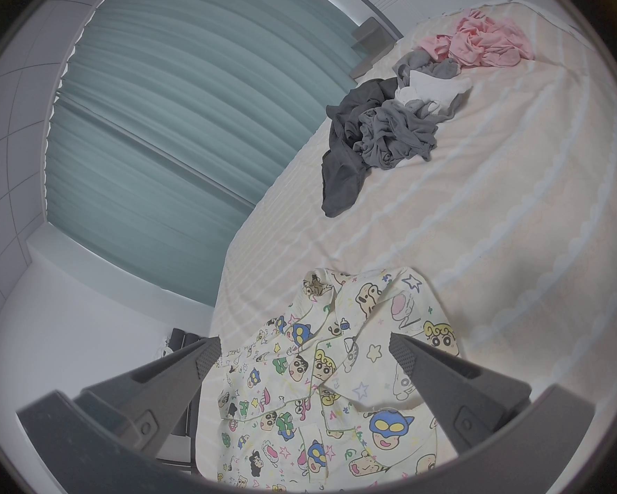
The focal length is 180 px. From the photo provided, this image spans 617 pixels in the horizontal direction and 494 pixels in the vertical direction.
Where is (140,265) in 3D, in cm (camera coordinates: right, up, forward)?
(-194.4, -20.8, 157.6)

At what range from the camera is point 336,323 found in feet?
0.839

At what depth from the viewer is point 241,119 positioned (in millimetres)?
1089

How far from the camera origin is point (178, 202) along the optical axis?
4.407 feet

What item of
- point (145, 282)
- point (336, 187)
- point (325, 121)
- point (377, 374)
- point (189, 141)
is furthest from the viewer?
point (145, 282)

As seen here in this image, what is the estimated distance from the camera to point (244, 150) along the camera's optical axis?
1.226 m

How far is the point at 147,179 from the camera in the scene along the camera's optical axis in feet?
3.723

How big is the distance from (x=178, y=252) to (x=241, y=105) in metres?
1.533

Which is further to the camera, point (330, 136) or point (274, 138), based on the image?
point (274, 138)

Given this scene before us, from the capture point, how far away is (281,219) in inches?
27.73

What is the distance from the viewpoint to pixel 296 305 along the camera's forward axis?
0.327 meters

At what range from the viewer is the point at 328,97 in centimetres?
112.1

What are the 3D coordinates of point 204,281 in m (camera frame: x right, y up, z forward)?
(-1.260, -0.421, 1.961)

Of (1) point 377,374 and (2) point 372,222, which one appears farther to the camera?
(2) point 372,222

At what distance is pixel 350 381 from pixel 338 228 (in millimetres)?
287

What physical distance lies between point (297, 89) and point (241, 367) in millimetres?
1598

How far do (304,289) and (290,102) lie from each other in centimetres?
136.8

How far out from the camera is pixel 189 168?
118.4cm

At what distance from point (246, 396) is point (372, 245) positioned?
443mm

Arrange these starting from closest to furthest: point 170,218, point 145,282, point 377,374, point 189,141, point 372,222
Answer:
point 377,374 < point 372,222 < point 189,141 < point 170,218 < point 145,282

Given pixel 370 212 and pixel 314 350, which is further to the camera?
pixel 370 212

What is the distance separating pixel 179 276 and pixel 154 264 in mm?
337

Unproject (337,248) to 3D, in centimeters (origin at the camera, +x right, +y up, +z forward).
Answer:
(5.9, -0.2, 35.9)
